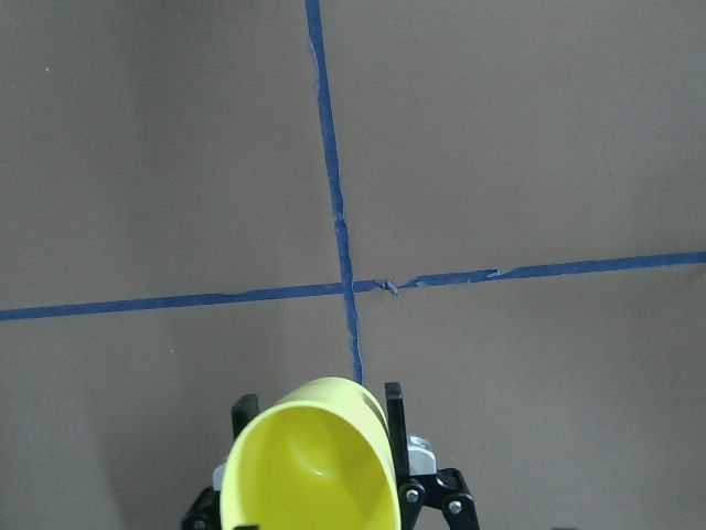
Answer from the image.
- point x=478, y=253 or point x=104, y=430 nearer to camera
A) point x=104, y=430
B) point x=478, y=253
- B
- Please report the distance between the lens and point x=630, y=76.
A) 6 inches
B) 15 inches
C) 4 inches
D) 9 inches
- B
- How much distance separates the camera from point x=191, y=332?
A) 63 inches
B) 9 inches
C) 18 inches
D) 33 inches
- C
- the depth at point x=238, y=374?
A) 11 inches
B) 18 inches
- B
